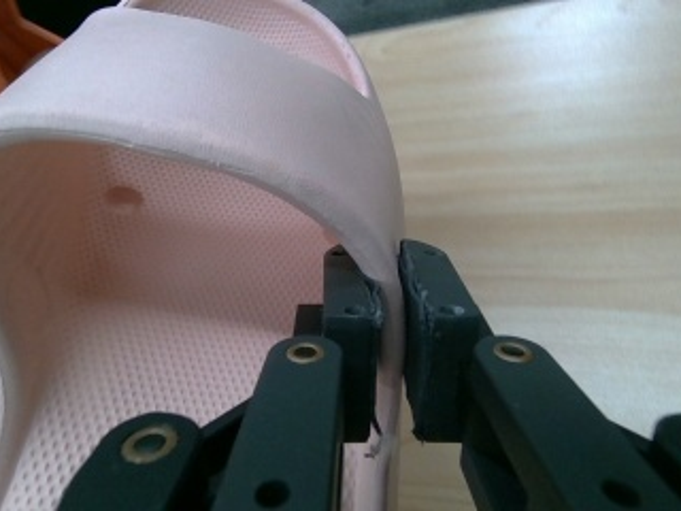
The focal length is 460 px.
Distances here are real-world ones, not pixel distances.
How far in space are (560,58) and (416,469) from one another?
0.23m

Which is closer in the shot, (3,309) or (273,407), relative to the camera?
(273,407)

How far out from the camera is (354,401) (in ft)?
0.26

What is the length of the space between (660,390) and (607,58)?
17.2 centimetres

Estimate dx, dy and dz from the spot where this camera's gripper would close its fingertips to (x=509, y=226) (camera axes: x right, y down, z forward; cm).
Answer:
(7.1, -2.0, 10.8)

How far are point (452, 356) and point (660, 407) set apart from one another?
14.1 cm

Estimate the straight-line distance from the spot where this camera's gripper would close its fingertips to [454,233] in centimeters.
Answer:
12.6

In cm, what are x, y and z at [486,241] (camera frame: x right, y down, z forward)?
(7.0, -0.7, 22.1)

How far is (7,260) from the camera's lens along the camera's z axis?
4.63 inches

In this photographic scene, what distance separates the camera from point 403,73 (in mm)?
288

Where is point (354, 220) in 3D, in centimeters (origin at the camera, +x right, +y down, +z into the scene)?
(0.3, -0.7, 8.8)

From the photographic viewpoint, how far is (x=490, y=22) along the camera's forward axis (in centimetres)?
28.2

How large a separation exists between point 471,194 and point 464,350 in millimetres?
171

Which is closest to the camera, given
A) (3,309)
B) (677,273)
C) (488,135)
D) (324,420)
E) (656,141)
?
(324,420)

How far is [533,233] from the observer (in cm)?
21.5

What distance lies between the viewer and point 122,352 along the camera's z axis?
16.4 centimetres

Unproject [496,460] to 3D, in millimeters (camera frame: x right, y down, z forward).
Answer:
(24, 32, 71)

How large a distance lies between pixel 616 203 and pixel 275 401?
0.665 feet

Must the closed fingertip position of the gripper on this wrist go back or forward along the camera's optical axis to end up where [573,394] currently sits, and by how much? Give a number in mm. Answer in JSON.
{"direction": "back", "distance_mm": 51}

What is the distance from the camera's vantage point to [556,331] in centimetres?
19.3

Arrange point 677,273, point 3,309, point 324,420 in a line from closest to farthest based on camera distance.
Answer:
point 324,420
point 3,309
point 677,273

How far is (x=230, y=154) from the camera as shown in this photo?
0.262ft

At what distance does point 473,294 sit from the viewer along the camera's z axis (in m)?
0.21

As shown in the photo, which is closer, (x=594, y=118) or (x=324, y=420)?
(x=324, y=420)

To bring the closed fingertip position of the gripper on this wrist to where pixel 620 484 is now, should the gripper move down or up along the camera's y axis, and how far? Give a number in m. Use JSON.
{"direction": "down", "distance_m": 0.017}

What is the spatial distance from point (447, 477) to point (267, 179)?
0.15 m
